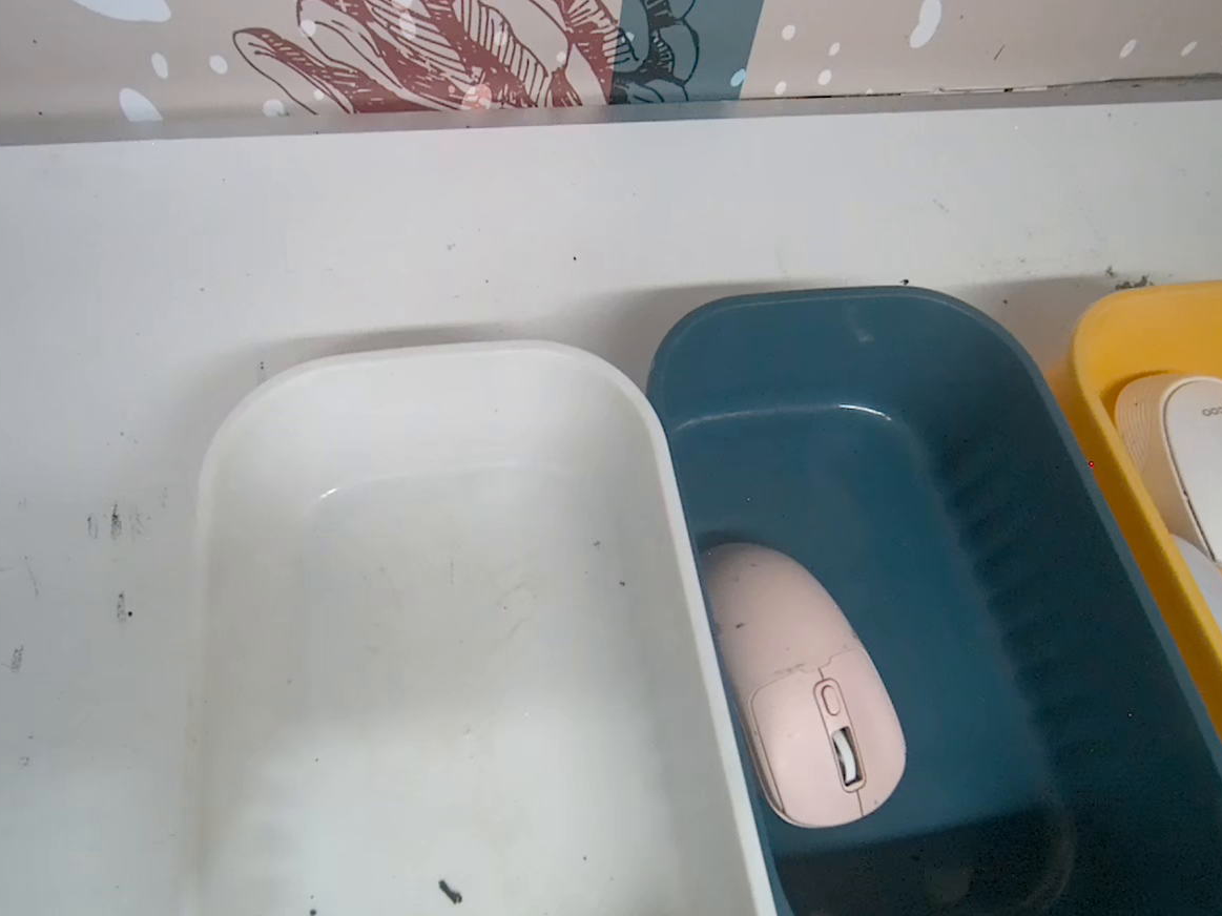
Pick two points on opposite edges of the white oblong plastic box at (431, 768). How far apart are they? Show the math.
True size ≈ 16.0 cm
Edges: (197, 771), (739, 765)
Apparent size = √((739 - 197)² + (771 - 765)²) = 542 px
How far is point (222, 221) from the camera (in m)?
0.367
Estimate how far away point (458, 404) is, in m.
0.286
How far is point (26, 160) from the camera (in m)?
0.372
